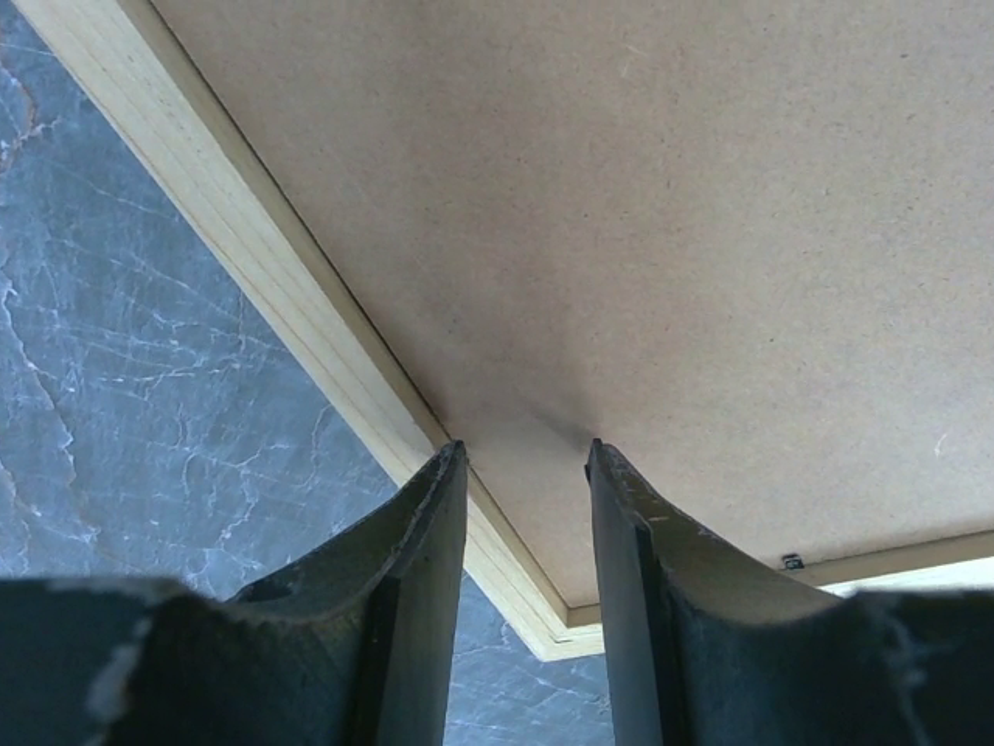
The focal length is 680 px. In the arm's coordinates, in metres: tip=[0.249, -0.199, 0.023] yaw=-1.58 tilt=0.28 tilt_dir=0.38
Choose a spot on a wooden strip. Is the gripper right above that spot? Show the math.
Wooden strip: at (107, 38)
Where the gripper would land: (532, 435)
Offset right in the picture ≈ -0.066 m
Offset up in the picture ≈ 0.083 m
Picture right, in the arm's axes = (cos(yaw), sin(yaw)) = (cos(-1.58), sin(-1.58)) = (-0.009, -1.000)
Picture up, in the arm's axes = (-sin(yaw), cos(yaw)) = (1.000, -0.009)
Move = offset right * picture right + offset up * picture up = -0.066 * (-0.009, -1.000) + 0.083 * (1.000, -0.009) = (0.084, 0.065) m
New position = tip + move = (0.249, -0.199) + (0.084, 0.065) = (0.333, -0.134) m
Length of the move = sqrt(0.084^2 + 0.065^2) = 0.106 m
Lined up (within 0.02 m)? 0.106 >= 0.02, so no
